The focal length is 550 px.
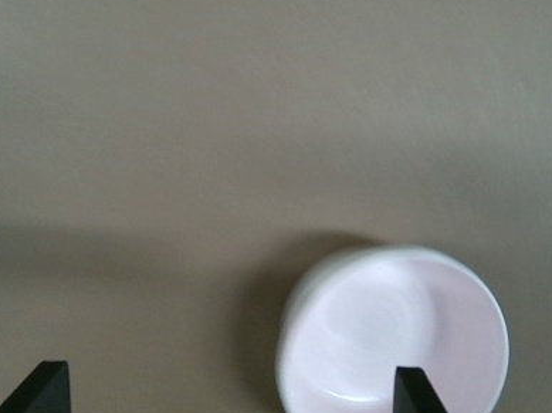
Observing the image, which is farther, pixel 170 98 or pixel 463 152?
pixel 463 152

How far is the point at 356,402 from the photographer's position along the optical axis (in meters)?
0.286

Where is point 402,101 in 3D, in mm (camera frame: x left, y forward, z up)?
(-68, 297, 57)

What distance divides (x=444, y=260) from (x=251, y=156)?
0.112m

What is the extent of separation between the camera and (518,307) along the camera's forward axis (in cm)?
32.9

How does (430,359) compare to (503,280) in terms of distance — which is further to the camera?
(503,280)

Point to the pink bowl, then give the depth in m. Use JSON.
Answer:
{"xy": [376, 338], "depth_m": 0.289}

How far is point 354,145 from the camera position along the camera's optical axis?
29.6cm

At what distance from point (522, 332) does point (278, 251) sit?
0.158m

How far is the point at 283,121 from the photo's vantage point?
0.943ft

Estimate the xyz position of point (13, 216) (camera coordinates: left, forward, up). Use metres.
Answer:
(0.132, 0.273, -0.005)

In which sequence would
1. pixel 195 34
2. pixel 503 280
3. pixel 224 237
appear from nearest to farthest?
pixel 195 34 < pixel 224 237 < pixel 503 280

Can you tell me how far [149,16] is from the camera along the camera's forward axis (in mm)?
267

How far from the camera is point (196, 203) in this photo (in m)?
0.287

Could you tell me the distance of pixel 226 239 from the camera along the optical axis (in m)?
0.294

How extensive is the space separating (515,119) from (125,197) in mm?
219

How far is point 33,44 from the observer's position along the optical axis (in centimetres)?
26.0
